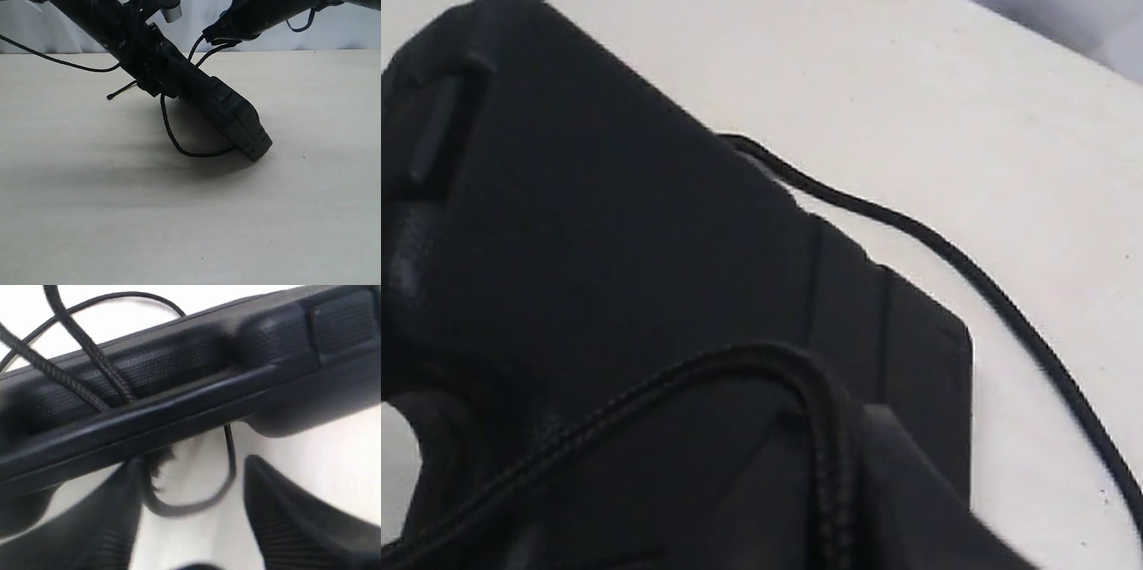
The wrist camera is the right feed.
- What's the range from the camera to the spot at pixel (x=480, y=293)? A rough figure will do. Say it as you would aloud.
- one hundred forty-three millimetres
- I need the actual distance from the spot at pixel (x=1123, y=517) to the spot at pixel (x=411, y=156), not the on-screen one. A rough figure will do. Say it as you would aloud.
- two hundred seventy-seven millimetres
- How big is the depth gap between the spot at pixel (x=1074, y=417) and the spot at pixel (x=411, y=156)? A rough figure will do. Say it as you would aloud.
- one hundred eighty-one millimetres
- The spot at pixel (x=1123, y=517): how much farther than the spot at pixel (x=514, y=346)? A rough figure will do. Say it as you would aloud.
- one hundred fifty-five millimetres
- How far apart are the spot at pixel (x=514, y=346) and the spot at pixel (x=1100, y=244) in real space, point to point? A rough figure will do. Say it as you would aloud.
- two hundred eighty-two millimetres
- distance camera the spot at pixel (x=800, y=37)
A rough figure will do. Say it as you would aloud.
- four hundred twenty-four millimetres
- Say the depth of the spot at pixel (x=1100, y=244). A rough figure will do. Say it as you would aloud.
- three hundred fifty millimetres
